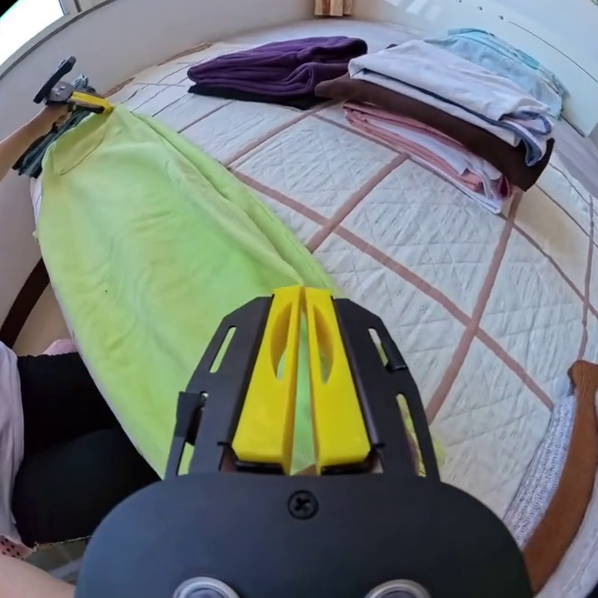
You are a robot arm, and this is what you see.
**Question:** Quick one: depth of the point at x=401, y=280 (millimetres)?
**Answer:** 237 millimetres.

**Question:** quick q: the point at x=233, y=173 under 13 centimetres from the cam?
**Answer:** No.

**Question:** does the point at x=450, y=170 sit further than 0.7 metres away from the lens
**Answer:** No.

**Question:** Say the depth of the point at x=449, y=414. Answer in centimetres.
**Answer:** 18.0 centimetres.

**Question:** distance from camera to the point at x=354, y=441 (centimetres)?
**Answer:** 5.9 centimetres.

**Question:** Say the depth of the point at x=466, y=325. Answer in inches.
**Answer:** 8.5 inches.

